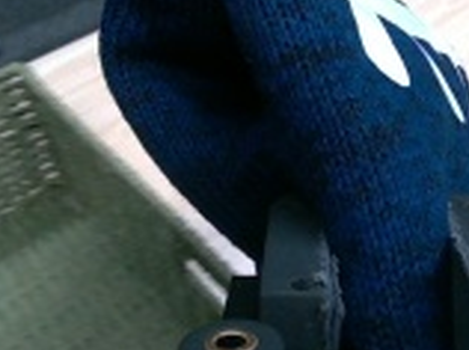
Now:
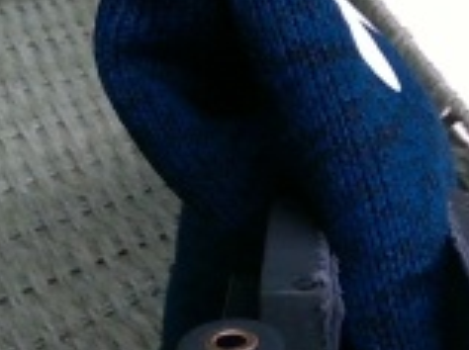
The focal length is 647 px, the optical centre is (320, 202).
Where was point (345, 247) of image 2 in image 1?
on the gripper
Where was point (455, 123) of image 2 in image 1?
out of view
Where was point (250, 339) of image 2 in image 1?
on the gripper
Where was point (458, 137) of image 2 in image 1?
out of view
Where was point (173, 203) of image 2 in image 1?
out of view
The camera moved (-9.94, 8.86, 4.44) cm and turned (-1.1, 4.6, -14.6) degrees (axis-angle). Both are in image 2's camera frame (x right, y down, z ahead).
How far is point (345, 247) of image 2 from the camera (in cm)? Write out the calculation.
In image 1: it moves with the camera, so can't triangulate
Depth by eye: about 9.2 cm
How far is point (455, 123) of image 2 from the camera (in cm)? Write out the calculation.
In image 1: out of view, so can't triangulate
Depth by eye: about 24.8 cm
